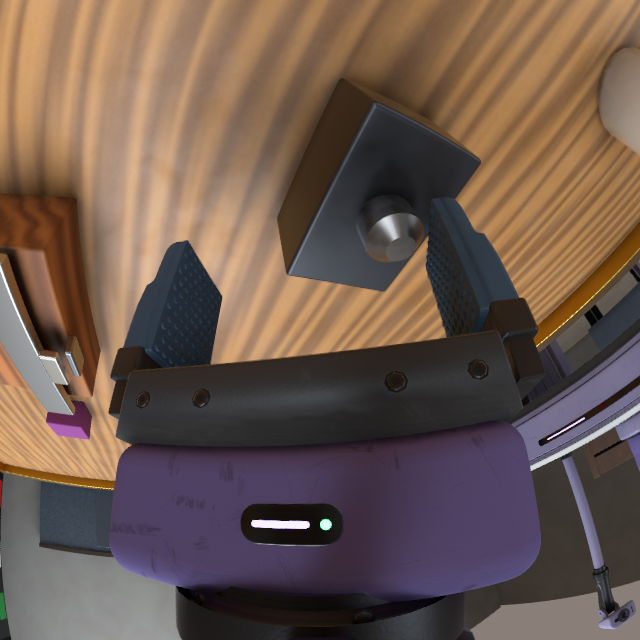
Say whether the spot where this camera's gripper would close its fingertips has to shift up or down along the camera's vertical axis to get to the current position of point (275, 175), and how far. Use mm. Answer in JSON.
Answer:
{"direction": "up", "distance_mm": 50}

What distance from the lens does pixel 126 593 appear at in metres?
1.713

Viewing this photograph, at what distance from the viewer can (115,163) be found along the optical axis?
129 mm

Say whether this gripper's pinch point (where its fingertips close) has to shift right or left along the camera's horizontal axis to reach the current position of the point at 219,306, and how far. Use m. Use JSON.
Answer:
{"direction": "left", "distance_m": 0.044}

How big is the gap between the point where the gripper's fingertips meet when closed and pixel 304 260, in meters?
0.020

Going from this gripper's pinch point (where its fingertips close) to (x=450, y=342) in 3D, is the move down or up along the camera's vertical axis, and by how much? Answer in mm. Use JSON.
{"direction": "down", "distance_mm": 33}

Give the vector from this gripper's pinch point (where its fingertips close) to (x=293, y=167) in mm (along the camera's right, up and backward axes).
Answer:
(-11, 54, -30)

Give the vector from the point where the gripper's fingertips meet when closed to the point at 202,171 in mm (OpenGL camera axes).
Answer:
(-58, 50, -20)

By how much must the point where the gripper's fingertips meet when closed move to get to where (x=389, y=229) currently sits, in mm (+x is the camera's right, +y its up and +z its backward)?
(30, 6, 11)

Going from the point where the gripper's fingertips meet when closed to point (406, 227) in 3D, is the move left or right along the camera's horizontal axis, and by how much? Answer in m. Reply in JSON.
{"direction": "right", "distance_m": 0.036}

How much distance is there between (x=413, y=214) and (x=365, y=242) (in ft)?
0.074

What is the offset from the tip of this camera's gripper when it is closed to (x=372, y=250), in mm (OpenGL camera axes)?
(24, 0, 2)

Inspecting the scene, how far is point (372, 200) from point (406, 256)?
1.06 inches

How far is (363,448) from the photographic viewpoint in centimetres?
5.7

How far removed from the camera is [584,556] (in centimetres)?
206.7

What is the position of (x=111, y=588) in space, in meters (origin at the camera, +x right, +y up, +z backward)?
(-1.832, -2.359, -1.677)

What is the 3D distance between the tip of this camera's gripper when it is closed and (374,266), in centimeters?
4.4

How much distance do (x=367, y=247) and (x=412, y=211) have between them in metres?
0.024

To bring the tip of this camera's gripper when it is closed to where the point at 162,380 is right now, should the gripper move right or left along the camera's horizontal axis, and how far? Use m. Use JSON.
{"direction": "left", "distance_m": 0.037}

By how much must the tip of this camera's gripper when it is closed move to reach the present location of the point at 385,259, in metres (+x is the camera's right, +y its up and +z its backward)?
(0.030, -0.003, 0.000)
